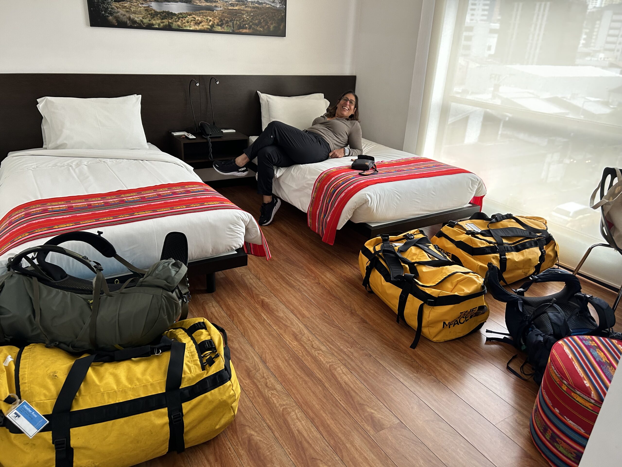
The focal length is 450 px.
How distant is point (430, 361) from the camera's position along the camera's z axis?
2.07 m

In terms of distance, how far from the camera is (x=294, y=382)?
1908 millimetres

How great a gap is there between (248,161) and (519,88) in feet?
6.85

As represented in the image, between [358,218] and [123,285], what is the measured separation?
1640mm

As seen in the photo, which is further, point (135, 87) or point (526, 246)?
point (135, 87)

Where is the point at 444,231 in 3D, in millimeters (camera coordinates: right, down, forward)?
(852, -15, 2863)

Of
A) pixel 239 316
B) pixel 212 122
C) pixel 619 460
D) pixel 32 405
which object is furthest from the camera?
pixel 212 122

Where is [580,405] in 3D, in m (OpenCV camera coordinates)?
(0.87, 0.55, 1.45)

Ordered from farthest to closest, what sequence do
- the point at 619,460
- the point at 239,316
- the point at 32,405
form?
the point at 239,316 > the point at 32,405 > the point at 619,460

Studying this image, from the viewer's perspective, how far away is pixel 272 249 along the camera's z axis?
10.1 ft

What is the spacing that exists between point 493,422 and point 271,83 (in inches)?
134

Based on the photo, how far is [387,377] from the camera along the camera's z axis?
1965mm

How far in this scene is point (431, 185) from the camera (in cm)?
311

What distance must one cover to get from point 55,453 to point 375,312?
5.18 ft

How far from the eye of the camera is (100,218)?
7.08ft

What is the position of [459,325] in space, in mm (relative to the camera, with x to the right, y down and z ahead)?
(723, 445, 2189)

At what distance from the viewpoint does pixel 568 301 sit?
7.12 ft

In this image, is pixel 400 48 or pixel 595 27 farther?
pixel 400 48

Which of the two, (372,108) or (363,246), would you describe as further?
(372,108)

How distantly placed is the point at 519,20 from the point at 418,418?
2.80 metres

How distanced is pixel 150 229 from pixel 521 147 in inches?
104

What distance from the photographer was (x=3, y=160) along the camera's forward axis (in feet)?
10.3

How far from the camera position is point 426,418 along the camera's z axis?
1755 mm
